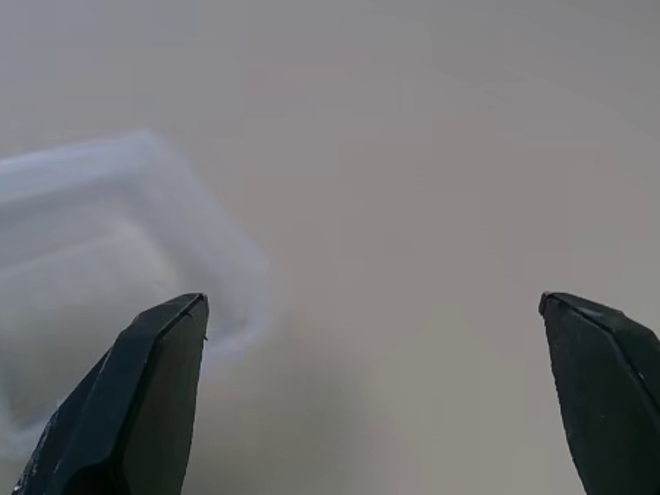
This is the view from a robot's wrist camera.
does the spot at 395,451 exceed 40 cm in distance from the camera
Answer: no
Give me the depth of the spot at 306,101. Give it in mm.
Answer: 389 mm
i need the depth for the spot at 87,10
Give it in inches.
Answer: 16.6 in
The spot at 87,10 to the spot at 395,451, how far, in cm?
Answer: 37.9 cm
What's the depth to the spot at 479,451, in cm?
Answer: 22.1 cm
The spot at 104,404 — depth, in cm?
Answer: 8.2 cm
